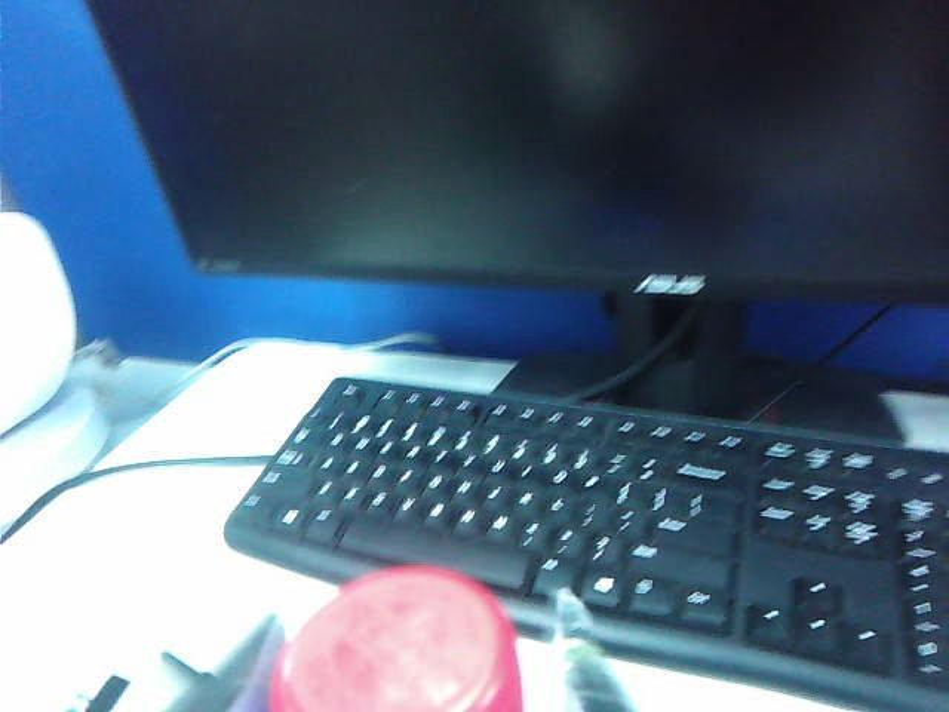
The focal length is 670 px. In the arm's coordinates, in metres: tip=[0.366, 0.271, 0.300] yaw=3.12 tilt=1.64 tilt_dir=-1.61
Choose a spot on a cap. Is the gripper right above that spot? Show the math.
Cap: pixel (401, 643)
Where the gripper would land: (420, 616)
Error right in the picture ≈ 0.000 m
Error up in the picture ≈ -0.011 m
Picture right, in the arm's axes = (cos(yaw), sin(yaw)) = (cos(3.12), sin(3.12)) = (-1.000, 0.022)
Picture up, in the arm's axes = (-sin(yaw), cos(yaw)) = (-0.022, -1.000)
Move = error right × picture right + error up × picture up = 0.000 × (-1.000, 0.022) + (-0.011) × (-0.022, -1.000) = (0.000, 0.011) m
Goal = tip + move = (0.366, 0.271) + (0.000, 0.011) = (0.366, 0.282) m
Length of the move = √(0.000² + 0.011²) = 0.011 m
Lined up (within 0.02 m)? 0.011 < 0.02, so yes
